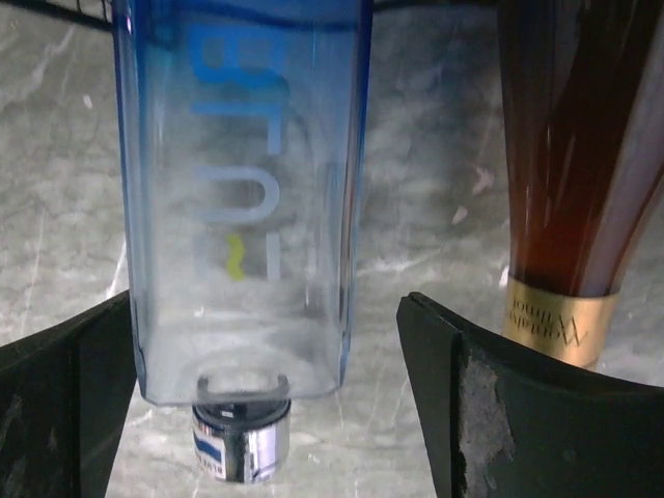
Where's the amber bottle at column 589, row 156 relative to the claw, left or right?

Easy: right.

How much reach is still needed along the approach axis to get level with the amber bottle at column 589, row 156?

It's 0.013 metres.

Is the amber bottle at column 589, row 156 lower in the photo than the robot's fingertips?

No.

